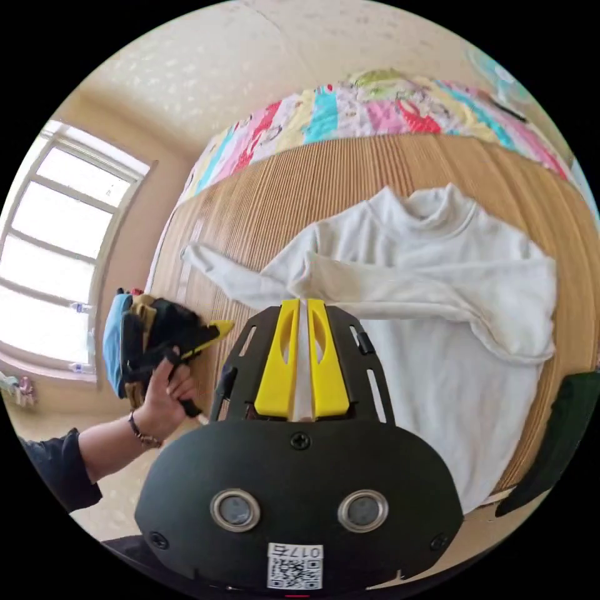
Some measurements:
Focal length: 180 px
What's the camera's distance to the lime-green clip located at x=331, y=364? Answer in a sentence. There isn't a lime-green clip in this view.
Can you tell how far the white long sleeve shirt located at x=437, y=325 is from the camera? Answer in a sentence. Measured from the camera, the white long sleeve shirt located at x=437, y=325 is 23.2 centimeters away.
